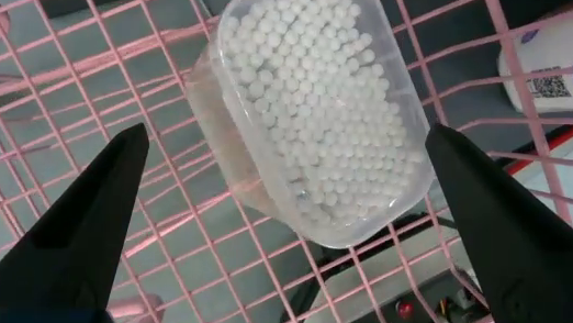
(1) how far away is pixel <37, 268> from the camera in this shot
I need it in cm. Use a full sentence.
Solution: Measured from the camera, pixel <37, 268> is 7.0 centimetres away.
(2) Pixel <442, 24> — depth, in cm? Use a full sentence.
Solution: Pixel <442, 24> has a depth from the camera of 30.2 centimetres.
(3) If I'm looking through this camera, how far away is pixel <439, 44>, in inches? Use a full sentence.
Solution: Pixel <439, 44> has a depth from the camera of 11.9 inches.
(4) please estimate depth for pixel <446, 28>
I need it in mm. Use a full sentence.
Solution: The z-distance from the camera to pixel <446, 28> is 303 millimetres.
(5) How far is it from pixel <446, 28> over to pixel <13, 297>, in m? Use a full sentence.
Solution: The actual distance between pixel <446, 28> and pixel <13, 297> is close to 0.331 metres.
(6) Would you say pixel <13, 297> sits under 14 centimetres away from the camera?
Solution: Yes.
